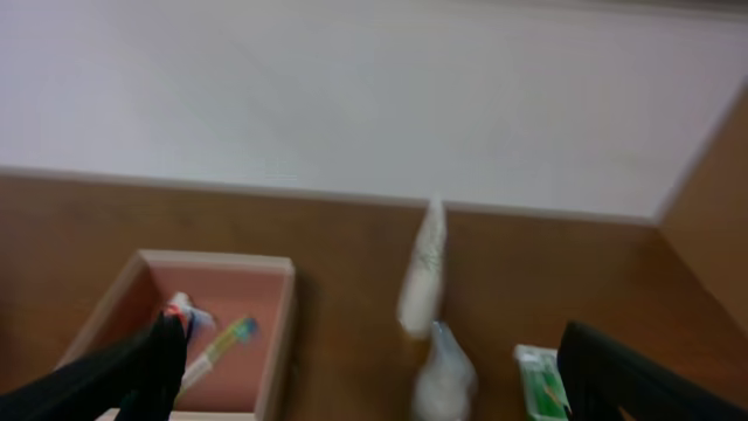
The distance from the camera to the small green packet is 41.7 centimetres.
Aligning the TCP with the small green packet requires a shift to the right.
